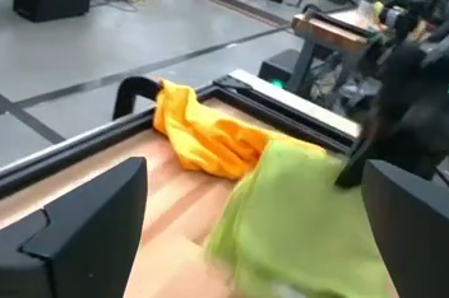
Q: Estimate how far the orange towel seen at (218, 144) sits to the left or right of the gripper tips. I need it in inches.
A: Around 0.8 in left.
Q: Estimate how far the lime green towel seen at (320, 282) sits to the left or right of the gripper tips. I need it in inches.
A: Around 2.6 in right.
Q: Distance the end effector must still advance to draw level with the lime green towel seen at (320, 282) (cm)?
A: About 17.3 cm.
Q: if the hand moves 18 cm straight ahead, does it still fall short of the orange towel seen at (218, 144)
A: yep
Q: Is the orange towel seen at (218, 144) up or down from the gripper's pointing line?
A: It's down in the gripper's frame.
